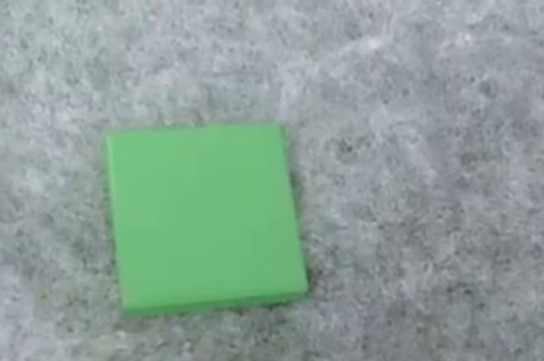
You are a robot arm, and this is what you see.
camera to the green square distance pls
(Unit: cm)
15.6
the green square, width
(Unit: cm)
3.6
